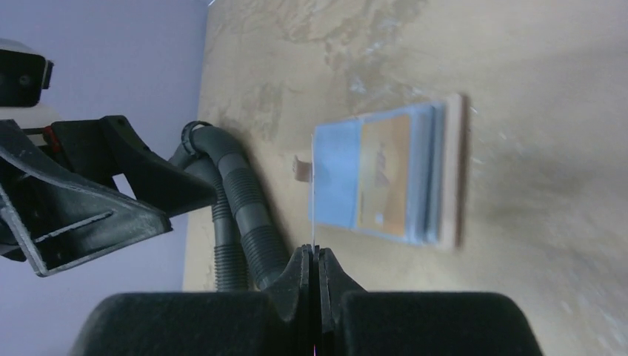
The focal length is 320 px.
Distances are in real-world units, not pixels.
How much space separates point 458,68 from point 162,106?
66.9cm

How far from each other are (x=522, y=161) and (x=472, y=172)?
3.0cm

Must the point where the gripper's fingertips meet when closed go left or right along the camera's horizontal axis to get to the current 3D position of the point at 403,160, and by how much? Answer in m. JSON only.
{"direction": "right", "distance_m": 0.061}

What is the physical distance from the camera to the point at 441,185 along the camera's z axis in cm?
22.1

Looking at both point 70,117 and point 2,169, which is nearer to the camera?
point 2,169

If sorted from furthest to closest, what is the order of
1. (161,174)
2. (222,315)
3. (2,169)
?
(161,174), (2,169), (222,315)

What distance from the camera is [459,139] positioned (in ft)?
0.697

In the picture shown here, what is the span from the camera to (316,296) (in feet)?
0.300

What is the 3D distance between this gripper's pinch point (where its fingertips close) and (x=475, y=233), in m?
0.113

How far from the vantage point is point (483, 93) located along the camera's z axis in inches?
7.89

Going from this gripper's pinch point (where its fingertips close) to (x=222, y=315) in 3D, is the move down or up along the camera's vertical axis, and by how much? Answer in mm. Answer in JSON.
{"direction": "up", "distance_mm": 22}

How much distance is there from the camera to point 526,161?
178mm

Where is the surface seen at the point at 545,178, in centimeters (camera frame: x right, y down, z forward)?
(12.1, -0.2, 17.1)

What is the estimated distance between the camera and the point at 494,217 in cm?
19.1

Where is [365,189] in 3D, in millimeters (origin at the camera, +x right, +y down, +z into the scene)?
(37, 6, 262)

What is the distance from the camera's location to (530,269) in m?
0.174

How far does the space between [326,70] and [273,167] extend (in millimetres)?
144

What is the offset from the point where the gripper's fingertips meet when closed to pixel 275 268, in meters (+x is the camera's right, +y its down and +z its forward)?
(-0.044, 0.055, 0.193)

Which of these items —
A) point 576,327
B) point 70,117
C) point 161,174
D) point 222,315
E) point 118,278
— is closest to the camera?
point 222,315

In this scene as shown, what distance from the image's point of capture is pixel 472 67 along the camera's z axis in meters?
0.207

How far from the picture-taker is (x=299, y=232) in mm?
362

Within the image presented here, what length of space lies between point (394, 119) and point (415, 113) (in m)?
0.020

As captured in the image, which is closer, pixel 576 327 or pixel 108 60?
pixel 576 327

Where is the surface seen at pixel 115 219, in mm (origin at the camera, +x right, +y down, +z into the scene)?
(-129, 24, 200)

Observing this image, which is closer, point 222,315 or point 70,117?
point 222,315

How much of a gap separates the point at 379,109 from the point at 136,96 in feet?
2.010

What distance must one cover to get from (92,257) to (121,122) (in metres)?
0.130
